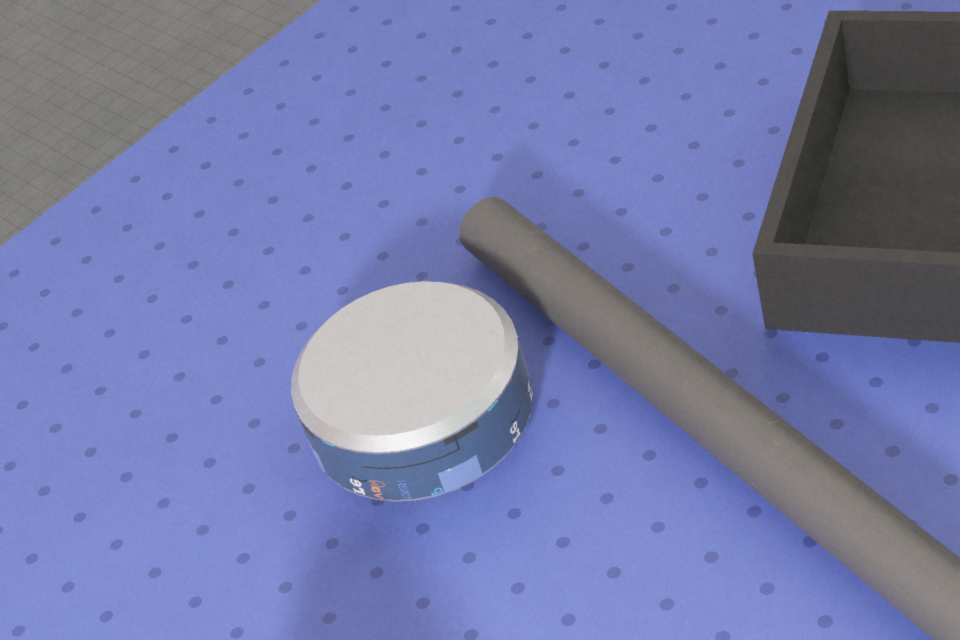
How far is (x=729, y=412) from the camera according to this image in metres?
0.661

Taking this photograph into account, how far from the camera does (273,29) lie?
2.511 metres

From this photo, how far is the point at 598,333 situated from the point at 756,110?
15.7 centimetres

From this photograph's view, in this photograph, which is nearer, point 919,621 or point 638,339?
point 919,621

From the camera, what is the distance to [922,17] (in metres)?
0.769

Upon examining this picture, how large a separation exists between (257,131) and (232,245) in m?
0.076

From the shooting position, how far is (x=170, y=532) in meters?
0.715

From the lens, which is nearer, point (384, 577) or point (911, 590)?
point (911, 590)

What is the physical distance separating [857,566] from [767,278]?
12.7 centimetres

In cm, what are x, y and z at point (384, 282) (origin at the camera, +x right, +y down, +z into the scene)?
(-3.9, -1.5, 78.7)

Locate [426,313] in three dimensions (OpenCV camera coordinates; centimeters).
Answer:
(-2.0, -0.2, 71.6)

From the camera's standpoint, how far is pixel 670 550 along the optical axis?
2.157 ft

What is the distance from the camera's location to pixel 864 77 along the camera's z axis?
2.614 ft

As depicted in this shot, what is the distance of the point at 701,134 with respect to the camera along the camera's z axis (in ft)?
2.655

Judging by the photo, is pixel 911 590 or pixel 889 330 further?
pixel 889 330

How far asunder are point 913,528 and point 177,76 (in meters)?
1.979

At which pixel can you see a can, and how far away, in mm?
(413,391), 689 mm

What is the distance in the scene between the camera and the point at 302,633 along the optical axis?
2.189ft
